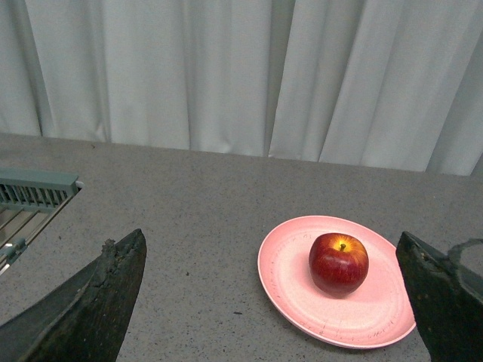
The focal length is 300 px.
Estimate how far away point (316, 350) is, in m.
0.360
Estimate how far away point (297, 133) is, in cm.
72.1
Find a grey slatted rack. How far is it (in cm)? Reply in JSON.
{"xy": [29, 199], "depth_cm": 66.0}
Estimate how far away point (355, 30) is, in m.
0.603
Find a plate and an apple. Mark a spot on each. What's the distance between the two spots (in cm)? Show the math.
Plate: at (291, 283), depth ≈ 43.3 cm
Apple: at (339, 262), depth ≈ 38.2 cm
Difference across the image ≈ 6.8 cm
Depth difference = 43.3 − 38.2 = 5.1 cm
Straight-line distance = √(difference across the image² + depth difference²) = √(6.8² + 5.1²) = 8.5 cm
